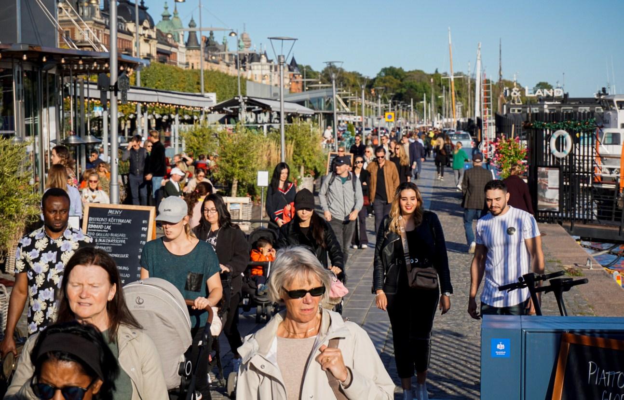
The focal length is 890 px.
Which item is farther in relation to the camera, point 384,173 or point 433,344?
point 384,173

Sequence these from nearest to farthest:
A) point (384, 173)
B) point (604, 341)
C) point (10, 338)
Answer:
point (604, 341)
point (10, 338)
point (384, 173)

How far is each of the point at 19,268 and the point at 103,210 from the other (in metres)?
4.19

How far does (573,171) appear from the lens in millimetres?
19031

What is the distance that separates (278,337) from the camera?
3.83 metres

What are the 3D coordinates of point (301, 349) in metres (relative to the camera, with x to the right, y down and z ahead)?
(-0.05, 0.63, 3.77)

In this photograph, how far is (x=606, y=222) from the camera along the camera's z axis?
19172 millimetres

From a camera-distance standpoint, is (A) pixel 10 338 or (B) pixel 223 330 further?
(B) pixel 223 330

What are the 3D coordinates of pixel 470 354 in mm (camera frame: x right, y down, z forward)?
(1516, 1472, 8477)

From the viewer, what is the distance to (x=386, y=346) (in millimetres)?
8914

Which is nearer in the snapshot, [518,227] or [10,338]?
[10,338]

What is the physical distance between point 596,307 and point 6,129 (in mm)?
12238

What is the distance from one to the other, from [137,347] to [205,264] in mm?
2142

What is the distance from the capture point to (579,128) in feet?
61.9

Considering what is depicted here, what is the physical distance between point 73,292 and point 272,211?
8.87 meters

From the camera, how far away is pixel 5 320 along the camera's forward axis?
8.72 metres

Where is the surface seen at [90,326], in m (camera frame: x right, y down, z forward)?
(-0.85, 0.49, 3.42)

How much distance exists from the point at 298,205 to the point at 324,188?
199 inches

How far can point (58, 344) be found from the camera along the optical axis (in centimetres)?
314

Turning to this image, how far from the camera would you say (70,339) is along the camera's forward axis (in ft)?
10.4

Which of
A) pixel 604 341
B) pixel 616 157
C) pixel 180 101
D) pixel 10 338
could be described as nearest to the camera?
pixel 604 341

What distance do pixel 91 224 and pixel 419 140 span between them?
36043 mm

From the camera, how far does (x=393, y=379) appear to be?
766cm
